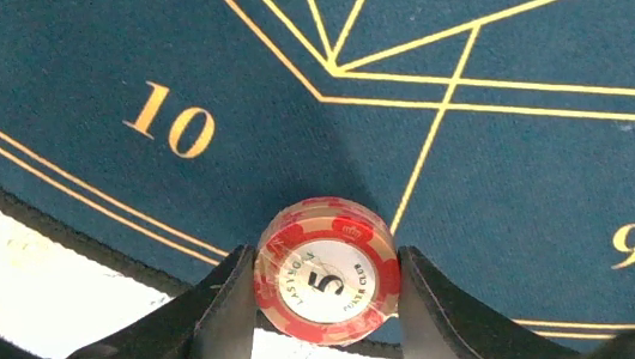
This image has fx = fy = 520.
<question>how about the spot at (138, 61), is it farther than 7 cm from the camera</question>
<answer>Yep</answer>
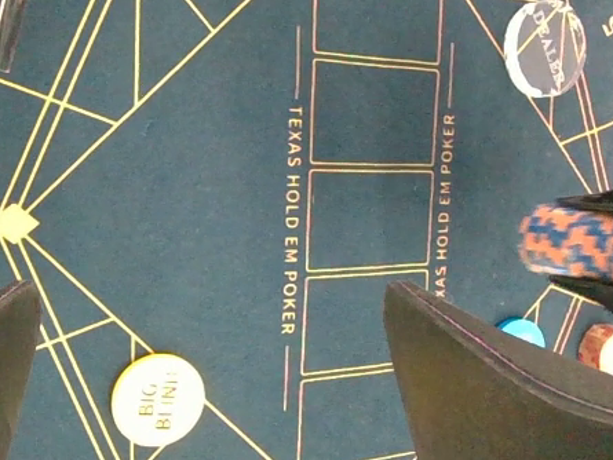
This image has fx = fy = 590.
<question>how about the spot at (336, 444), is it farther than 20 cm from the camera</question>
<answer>Yep</answer>
